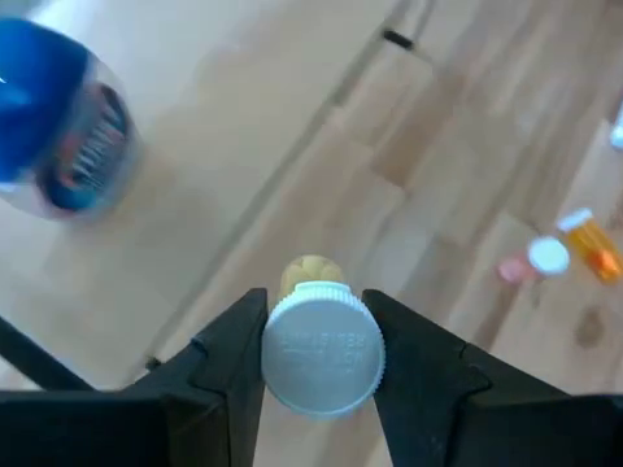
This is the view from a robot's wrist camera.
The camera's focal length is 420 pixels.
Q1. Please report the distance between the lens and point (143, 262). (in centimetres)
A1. around 21.9 centimetres

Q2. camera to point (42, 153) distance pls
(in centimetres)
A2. around 16.1 centimetres

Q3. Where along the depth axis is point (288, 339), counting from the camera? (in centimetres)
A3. around 8.6 centimetres

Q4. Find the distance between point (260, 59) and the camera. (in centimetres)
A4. around 26.1 centimetres

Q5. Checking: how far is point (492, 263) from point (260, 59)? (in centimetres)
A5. around 26.9 centimetres

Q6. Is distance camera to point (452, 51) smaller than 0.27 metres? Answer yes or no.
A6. no

